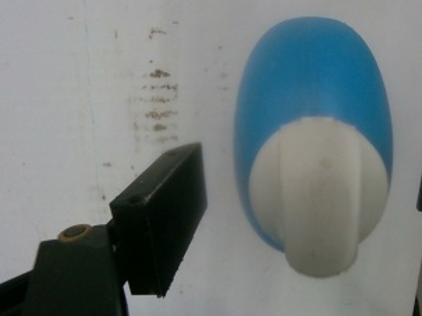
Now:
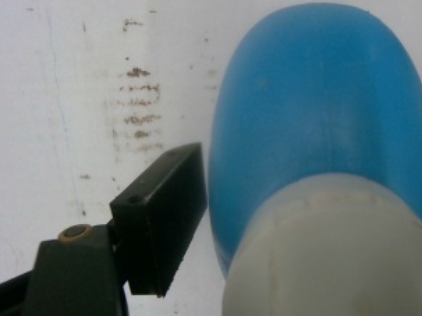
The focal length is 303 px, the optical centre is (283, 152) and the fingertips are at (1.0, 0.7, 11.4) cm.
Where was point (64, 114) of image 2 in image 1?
[93, 108]
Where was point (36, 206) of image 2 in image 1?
[62, 190]
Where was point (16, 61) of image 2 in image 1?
[54, 62]
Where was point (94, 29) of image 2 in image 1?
[124, 36]
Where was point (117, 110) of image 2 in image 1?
[140, 106]
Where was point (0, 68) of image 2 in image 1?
[41, 67]
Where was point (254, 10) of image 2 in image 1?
[261, 23]
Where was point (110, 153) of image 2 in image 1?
[131, 144]
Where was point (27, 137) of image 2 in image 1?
[58, 127]
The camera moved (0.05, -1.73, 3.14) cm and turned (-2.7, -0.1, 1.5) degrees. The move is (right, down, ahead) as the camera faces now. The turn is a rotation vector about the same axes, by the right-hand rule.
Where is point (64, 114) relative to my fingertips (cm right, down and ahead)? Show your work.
Same point in image 1: (93, 108)
Lens distortion: small
Corrected for the turn = (93, 108) rotated by (2.7, 0.1, -1.5) degrees = (91, 98)
Shift in x = 91 - 64 = 27 px
Pixels from centre = 91 - 283 = -192 px
Depth = (focal length * move right - pixels from centre * move ahead) / shift = (303 * 0.05 - (-192) * 3.14) / 27 = (15.15 - (-602.88)) / 27 = 618.03 / 27 = 22.9 cm
Right of the camera ≈ -16.7 cm
Down from the camera ≈ -2.9 cm
Offset = (right, down, depth) - fingertips = (-16.7, -2.9, 22.9) - (1.0, 0.7, 11.4) = (-17.7, -3.6, 11.5) cm
Between the fingers? no
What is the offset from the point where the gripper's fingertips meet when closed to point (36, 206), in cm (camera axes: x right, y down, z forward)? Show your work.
Same point in image 1: (62, 190)
Lens distortion: small
Corrected for the turn = (62, 190) rotated by (2.7, 0.1, -1.5) degrees = (65, 181)
Shift in x = 65 - 36 = 29 px
Pixels from centre = 65 - 283 = -218 px
Depth = (focal length * move right - pixels from centre * move ahead) / shift = (303 * 0.05 - (-218) * 3.14) / 29 = (15.15 - (-684.52)) / 29 = 699.67 / 29 = 24.1 cm
Right of the camera ≈ -19.8 cm
Down from the camera ≈ 4.4 cm
Offset = (right, down, depth) - fingertips = (-19.8, 4.4, 24.1) - (1.0, 0.7, 11.4) = (-20.8, 3.7, 12.7) cm
Between the fingers? no
